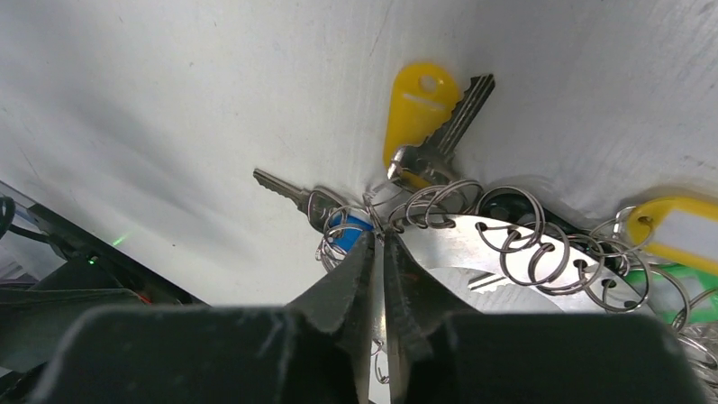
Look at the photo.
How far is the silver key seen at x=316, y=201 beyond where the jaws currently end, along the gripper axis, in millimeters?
27 millimeters forward.
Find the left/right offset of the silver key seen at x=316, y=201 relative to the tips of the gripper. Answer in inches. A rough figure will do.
My estimate is 1 inch left.
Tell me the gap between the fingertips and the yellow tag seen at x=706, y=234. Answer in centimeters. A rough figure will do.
roughly 10 centimeters
